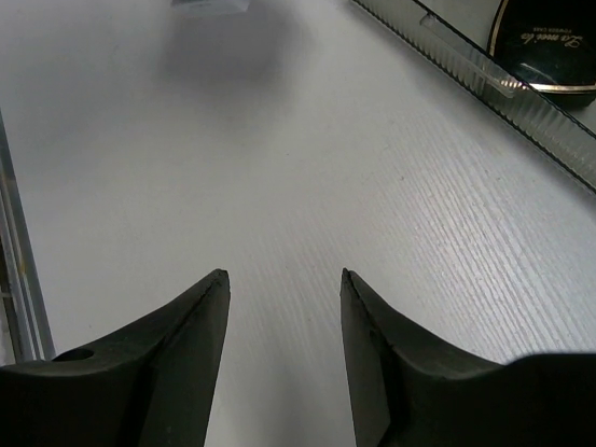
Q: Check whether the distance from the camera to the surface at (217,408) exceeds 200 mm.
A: Yes
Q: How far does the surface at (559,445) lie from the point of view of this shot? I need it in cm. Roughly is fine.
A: 3 cm
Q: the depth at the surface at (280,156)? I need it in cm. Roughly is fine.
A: 31 cm
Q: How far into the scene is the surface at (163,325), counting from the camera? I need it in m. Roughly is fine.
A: 0.09 m
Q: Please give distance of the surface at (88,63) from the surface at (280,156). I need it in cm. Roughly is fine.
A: 22 cm
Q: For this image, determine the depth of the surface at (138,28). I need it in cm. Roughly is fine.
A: 38 cm
